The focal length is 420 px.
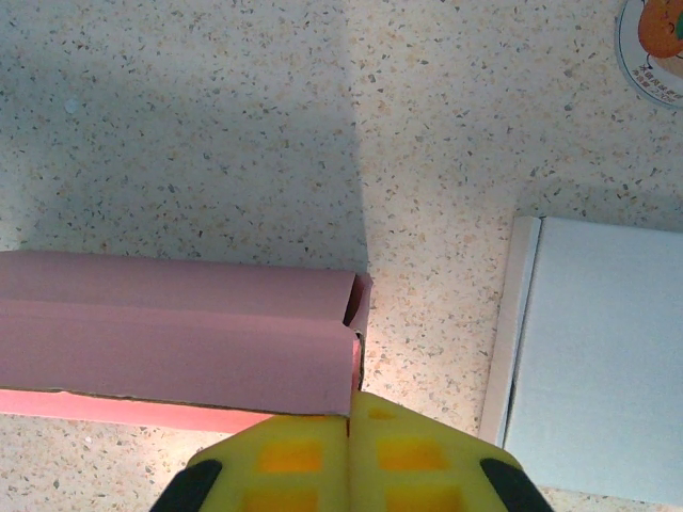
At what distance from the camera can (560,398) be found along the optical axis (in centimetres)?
19.6

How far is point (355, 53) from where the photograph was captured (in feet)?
0.717

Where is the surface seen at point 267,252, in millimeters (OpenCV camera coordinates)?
(-42, -4, 230)

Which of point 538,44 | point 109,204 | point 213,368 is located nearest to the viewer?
point 213,368

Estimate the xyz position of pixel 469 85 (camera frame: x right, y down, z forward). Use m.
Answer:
(0.066, -0.091, 0.216)

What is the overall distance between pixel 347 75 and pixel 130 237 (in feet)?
0.489

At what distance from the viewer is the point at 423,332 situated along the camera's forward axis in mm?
229

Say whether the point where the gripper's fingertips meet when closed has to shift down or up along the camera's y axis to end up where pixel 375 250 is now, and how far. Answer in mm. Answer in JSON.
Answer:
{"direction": "up", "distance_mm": 40}

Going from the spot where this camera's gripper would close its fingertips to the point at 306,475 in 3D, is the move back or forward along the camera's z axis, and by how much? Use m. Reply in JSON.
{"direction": "back", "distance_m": 0.031}

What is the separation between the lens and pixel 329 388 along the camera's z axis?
7.9 centimetres

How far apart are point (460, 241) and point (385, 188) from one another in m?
0.049

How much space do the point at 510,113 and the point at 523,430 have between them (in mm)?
159

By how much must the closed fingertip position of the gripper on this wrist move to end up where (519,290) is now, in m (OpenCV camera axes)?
(0.082, -0.020, 0.103)

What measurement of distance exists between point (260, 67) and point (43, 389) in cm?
18.9

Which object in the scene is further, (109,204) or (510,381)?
(109,204)

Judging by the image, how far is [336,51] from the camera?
219mm

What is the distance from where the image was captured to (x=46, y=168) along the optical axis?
0.233 m

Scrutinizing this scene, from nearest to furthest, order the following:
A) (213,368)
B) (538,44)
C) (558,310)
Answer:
(213,368)
(558,310)
(538,44)

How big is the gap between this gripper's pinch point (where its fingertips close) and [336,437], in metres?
0.024

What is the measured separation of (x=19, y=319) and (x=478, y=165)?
202mm

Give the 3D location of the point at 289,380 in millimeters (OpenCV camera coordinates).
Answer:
(-10, 23, 80)

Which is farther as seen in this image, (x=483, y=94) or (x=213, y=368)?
(x=483, y=94)

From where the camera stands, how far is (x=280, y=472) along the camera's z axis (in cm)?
6.4

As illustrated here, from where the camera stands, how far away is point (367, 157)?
0.223m

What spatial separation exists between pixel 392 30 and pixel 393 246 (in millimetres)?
113

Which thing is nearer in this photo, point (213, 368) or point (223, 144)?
point (213, 368)

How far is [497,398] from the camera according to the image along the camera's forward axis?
21.0 centimetres
